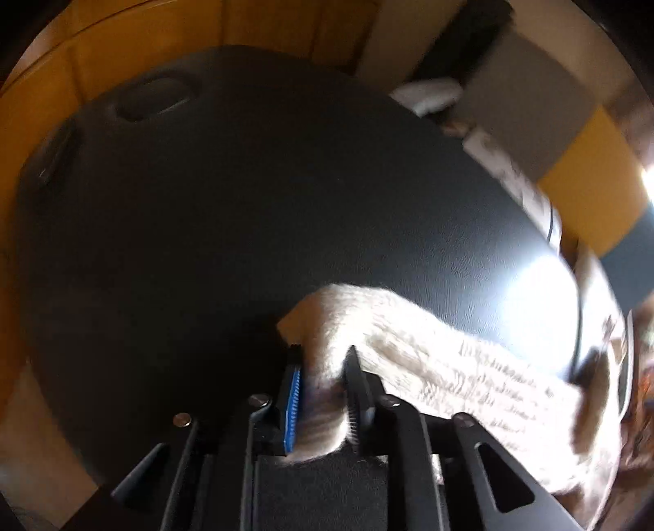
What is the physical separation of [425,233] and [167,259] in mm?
189

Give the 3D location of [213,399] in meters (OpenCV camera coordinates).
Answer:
(-0.058, 0.062, 0.116)

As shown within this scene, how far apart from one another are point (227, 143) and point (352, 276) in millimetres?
162

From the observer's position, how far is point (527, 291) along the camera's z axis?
0.19m

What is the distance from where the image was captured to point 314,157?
0.20m

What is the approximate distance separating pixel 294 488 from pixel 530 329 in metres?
0.23

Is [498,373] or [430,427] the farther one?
[498,373]

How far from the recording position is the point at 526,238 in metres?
0.22

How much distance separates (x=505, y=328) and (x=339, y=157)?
0.669 ft

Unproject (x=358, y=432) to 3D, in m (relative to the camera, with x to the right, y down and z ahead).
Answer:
(0.012, 0.049, 0.072)

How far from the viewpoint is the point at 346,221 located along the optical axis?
0.18 metres

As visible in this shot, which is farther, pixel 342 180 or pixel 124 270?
pixel 342 180

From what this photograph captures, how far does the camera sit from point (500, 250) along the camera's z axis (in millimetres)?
201

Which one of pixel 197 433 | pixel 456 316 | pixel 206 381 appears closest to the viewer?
pixel 197 433

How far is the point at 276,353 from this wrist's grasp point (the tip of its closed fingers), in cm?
2.5

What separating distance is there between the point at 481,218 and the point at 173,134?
1.056 ft

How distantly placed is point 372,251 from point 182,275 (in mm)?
125

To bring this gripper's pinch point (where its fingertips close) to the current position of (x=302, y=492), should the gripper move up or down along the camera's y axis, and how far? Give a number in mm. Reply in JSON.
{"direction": "down", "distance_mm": 78}

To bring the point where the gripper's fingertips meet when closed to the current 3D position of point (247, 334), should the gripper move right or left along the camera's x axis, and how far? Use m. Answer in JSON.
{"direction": "left", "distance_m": 0.041}

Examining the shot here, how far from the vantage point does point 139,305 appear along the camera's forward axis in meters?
0.13

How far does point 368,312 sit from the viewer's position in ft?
0.41

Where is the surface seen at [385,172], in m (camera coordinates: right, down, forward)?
(0.057, -0.100, 0.206)

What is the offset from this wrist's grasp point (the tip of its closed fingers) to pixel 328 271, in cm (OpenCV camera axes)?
(0.4, -4.2, 2.7)

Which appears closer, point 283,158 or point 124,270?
point 124,270

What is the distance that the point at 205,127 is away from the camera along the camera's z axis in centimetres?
19.6

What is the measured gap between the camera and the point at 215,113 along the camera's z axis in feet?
0.68

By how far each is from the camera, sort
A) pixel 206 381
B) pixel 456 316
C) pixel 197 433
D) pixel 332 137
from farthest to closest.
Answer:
pixel 332 137
pixel 456 316
pixel 206 381
pixel 197 433
